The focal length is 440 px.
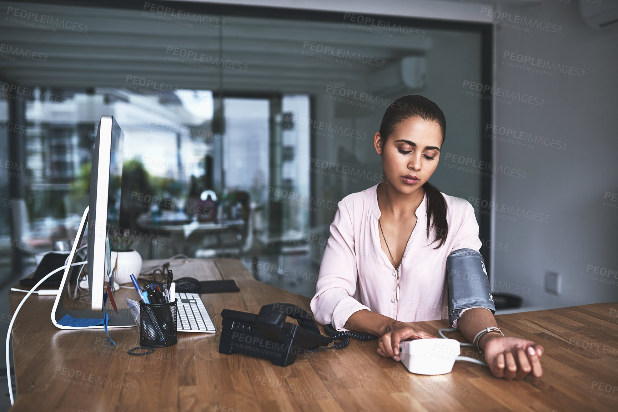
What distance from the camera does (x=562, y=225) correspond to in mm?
3135

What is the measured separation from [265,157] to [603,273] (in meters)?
2.59

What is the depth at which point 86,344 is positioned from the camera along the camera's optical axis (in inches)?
45.1

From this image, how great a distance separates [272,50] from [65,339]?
308cm

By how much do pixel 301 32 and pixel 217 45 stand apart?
2.30 feet

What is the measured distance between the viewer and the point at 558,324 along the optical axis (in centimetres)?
129

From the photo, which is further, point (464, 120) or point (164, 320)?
point (464, 120)

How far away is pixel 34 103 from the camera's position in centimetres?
366

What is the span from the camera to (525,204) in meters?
3.54

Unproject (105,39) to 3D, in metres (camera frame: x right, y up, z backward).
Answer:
(-1.61, 1.31, -3.51)

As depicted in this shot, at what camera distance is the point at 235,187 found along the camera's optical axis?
12.5 ft

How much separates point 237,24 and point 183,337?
10.1 feet

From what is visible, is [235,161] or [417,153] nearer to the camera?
[417,153]

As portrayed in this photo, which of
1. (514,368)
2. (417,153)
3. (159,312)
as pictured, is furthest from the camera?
(417,153)

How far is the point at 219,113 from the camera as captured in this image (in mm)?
3729

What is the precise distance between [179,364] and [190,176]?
294 cm

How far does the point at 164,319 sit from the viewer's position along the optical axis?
1109 millimetres

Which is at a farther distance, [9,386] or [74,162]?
[74,162]

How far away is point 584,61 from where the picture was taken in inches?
116

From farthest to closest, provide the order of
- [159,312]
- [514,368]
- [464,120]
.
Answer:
1. [464,120]
2. [159,312]
3. [514,368]

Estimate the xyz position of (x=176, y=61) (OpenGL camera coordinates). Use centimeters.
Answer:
(-109, 120, -368)

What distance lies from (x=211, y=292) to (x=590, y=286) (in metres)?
2.50

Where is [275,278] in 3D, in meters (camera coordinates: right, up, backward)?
(-0.30, -0.65, -3.97)
